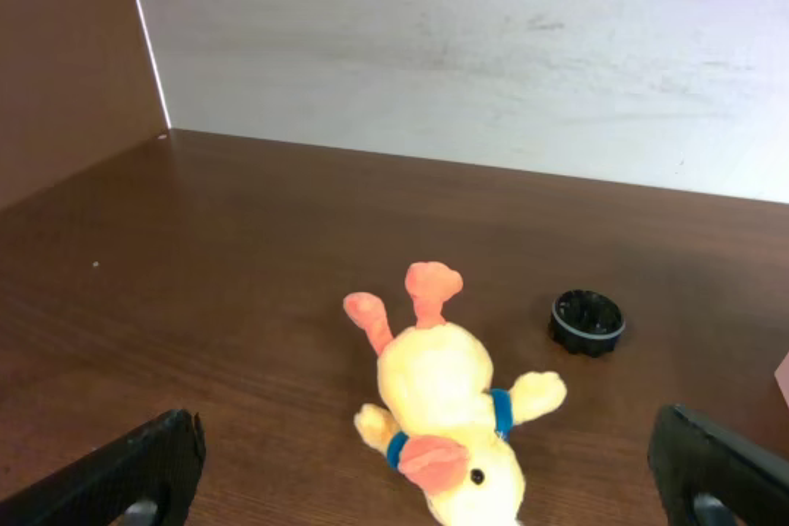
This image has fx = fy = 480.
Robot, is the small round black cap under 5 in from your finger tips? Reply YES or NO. NO
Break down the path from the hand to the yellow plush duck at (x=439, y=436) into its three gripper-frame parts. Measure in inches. 0.2 in to the right; 4.3 in down; 4.1 in forward
